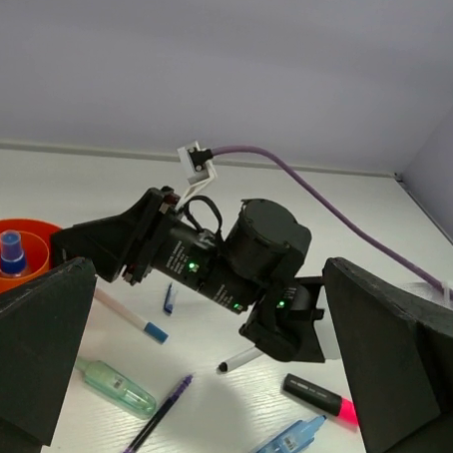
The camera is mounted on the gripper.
[INFO] left or right the blue-capped white pen at pixel (x=129, y=315): left
[INFO] the green marker at pixel (x=113, y=388) left or right of hand: left
[INFO] Euclidean distance to the purple pen at pixel (x=160, y=413) from fingertips: 33.6cm
[INFO] the black-tipped white pen at pixel (x=245, y=356) left-right relation to gripper: right
[INFO] the pink-capped black highlighter at pixel (x=318, y=397) lateral side: right
[INFO] left or right the blue marker at pixel (x=295, y=439): right
